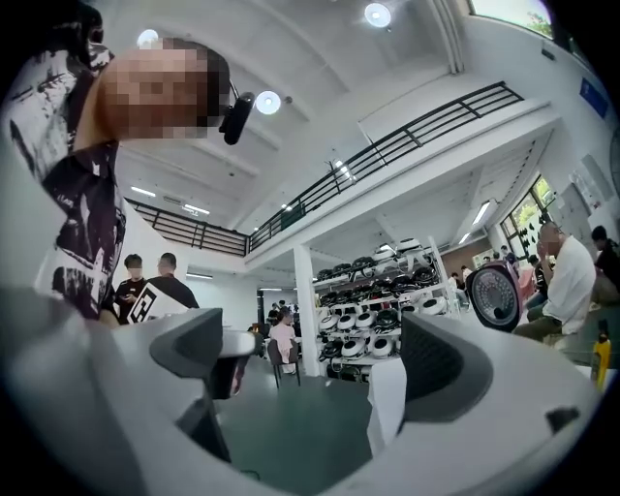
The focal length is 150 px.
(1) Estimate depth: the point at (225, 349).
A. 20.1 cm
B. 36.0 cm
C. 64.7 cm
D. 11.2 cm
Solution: D
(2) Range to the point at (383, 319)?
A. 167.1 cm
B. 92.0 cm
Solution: A
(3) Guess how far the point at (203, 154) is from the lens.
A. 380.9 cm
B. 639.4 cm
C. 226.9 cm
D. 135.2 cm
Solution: A
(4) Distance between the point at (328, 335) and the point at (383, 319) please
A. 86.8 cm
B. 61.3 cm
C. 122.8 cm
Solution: A
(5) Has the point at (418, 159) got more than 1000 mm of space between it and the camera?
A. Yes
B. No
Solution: A
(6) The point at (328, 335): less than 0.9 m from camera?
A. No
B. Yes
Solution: A
